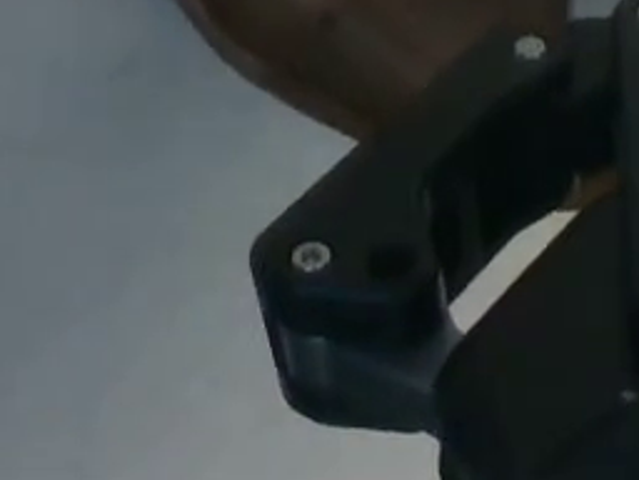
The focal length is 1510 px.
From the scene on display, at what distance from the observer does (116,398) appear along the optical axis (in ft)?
1.220

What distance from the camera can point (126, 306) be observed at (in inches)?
13.80

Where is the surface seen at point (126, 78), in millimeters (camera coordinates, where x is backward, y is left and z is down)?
(-305, 38, -32)

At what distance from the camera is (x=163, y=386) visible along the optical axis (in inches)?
14.57

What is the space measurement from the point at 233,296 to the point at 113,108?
5.9 centimetres

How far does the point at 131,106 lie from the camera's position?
0.310 m

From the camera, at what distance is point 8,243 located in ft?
1.099

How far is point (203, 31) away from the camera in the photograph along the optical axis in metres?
0.275

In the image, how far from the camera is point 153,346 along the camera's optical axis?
1.181ft

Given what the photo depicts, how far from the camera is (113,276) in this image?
1.126 ft

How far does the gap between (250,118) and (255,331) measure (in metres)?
0.064

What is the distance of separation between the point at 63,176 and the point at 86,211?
11mm

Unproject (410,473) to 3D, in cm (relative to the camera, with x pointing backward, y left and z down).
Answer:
(-40.0, -2.4, 6.1)

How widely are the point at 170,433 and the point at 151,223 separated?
0.231 ft

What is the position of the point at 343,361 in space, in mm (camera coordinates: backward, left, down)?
(-165, -3, 13)

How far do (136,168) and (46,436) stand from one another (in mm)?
89

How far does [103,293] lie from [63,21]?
2.93 inches

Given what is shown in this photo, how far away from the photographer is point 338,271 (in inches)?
6.30
